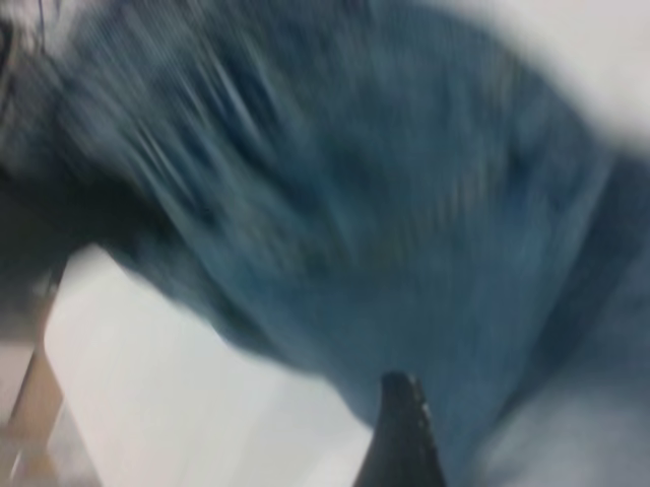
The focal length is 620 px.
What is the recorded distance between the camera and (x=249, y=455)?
495 millimetres

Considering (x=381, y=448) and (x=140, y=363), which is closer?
(x=381, y=448)

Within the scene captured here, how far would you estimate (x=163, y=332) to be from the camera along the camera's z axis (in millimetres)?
630

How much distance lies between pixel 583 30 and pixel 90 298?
2.100 ft

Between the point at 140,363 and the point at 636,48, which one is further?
the point at 140,363

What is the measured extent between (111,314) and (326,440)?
388mm

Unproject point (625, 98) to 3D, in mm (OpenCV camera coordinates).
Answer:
(157, -78, 321)

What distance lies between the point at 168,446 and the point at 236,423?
0.353ft

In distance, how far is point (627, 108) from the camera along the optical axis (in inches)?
12.58

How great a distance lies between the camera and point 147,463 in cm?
60.3

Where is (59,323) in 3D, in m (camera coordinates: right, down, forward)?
(-0.351, 0.100, 0.841)

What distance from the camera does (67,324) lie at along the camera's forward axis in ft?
2.69

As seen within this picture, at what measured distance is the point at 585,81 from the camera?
0.34 meters

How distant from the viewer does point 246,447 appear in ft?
1.64

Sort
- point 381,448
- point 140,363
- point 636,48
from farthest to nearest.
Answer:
point 140,363, point 636,48, point 381,448

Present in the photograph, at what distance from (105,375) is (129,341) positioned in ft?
0.21

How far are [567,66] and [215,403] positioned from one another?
381 mm

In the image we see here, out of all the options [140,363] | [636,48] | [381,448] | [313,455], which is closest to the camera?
[381,448]

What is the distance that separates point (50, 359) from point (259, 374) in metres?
0.46

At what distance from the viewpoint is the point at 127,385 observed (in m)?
0.67

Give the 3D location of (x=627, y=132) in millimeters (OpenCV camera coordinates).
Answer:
(156, -59, 316)

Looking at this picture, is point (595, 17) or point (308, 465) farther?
point (308, 465)

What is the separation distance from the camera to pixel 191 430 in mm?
559
